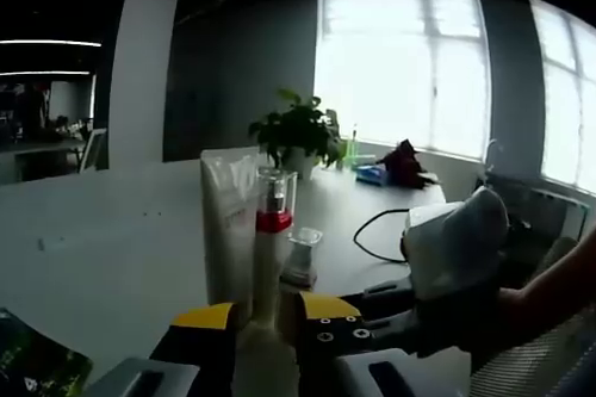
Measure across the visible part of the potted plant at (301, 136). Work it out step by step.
Physical span ≈ 31.2 cm
Opposite edges: (273, 112), (332, 162)
Span in pixels = sqrt((332 - 273)^2 + (162 - 112)^2) = 77 px
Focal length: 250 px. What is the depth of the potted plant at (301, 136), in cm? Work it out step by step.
Depth = focal length * physical span / span in pixels = 250 * 31.2 / 77 = 101.3 cm
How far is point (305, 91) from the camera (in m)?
2.459
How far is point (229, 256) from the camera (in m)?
0.171
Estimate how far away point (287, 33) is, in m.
2.463
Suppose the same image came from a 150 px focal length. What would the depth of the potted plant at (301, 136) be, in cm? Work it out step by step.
Depth = focal length * physical span / span in pixels = 150 * 31.2 / 77 = 60.8 cm
